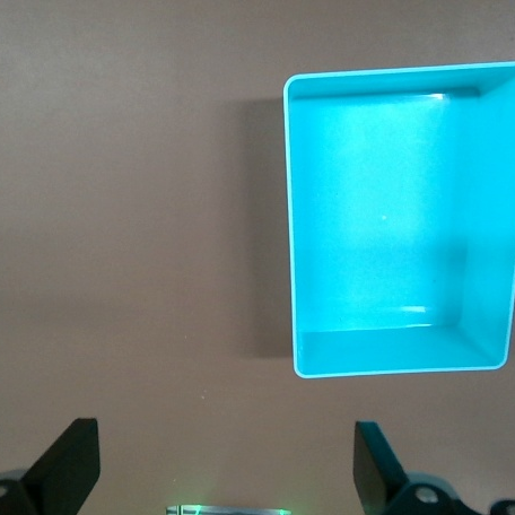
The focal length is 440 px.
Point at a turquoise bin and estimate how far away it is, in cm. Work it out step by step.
Location: (488, 216)
Endpoints: (411, 67), (423, 372)
Size in the image = √((423 - 411)² + (372 - 67)²) = 305 px
Real size ≈ 32.3 cm
Depth = focal length × real size / size in the image = 440 × 32.3 / 305 = 46.6 cm
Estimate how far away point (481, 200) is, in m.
0.510
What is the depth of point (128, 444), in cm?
65.1
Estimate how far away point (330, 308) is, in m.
0.586
